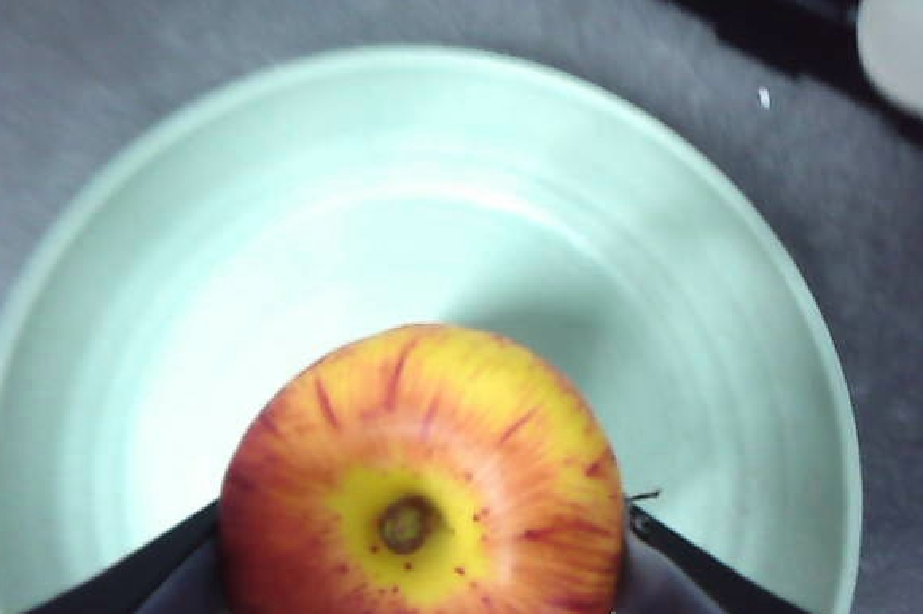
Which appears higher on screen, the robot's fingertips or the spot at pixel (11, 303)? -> the spot at pixel (11, 303)
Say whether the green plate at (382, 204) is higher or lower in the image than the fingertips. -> higher
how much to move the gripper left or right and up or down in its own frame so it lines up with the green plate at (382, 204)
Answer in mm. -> 11 mm left and 47 mm up
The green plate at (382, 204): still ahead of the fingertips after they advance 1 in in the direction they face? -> yes
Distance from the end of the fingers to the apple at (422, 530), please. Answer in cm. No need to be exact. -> 3 cm
